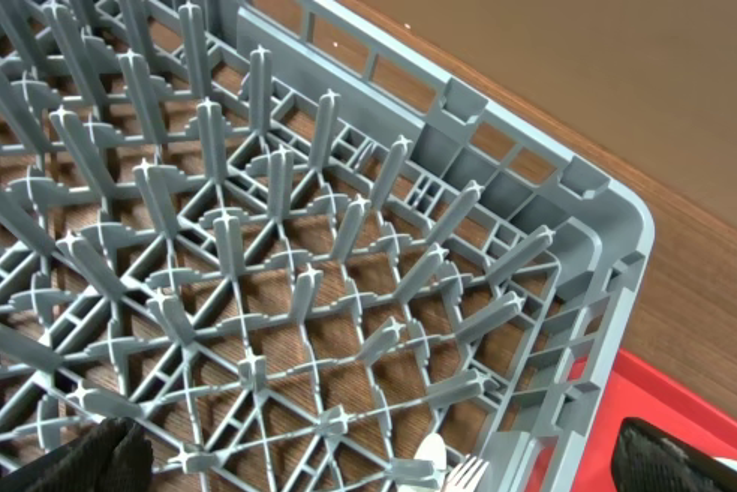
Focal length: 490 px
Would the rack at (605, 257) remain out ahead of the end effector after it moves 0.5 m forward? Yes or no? no
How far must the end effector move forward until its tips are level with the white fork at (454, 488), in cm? approximately 13.8 cm
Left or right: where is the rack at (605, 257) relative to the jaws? right
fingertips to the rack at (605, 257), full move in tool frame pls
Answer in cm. right: 15.5 cm; down: 6.5 cm; forward: 23.4 cm
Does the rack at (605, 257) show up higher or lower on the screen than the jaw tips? higher
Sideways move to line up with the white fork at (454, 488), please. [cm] right: 4.6 cm
